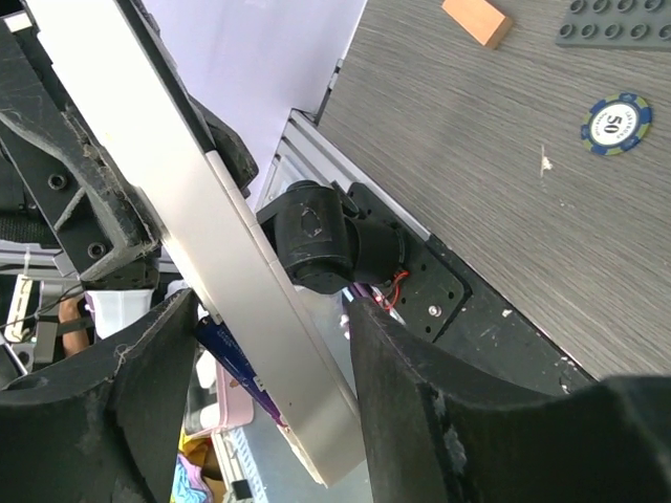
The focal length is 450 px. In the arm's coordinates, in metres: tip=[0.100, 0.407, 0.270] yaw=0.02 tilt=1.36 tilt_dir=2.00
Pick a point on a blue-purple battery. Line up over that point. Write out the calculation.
Blue-purple battery: at (213, 334)
Where the gripper would land: (657, 330)
Error right in the image ≈ 0.005 m (measured in the arm's xy plane; from this camera angle, the point appears left of the landing spot)
Error up in the image ≈ -0.011 m
Image right, in the arm's axes = (cos(yaw), sin(yaw)) = (cos(0.02), sin(0.02)) = (1.000, 0.020)
Image up, in the arm's axes = (-sin(yaw), cos(yaw)) = (-0.020, 1.000)
Move = error right × image right + error up × image up = 0.005 × (1.000, 0.020) + (-0.011) × (-0.020, 1.000) = (0.005, -0.011) m
Goal = tip + move = (0.100, 0.407) + (0.005, -0.011) = (0.105, 0.396) m
Distance to move = √(0.005² + (-0.011)²) = 0.012 m
Lined up before moving (within 0.02 m)? 0.012 < 0.02, so yes
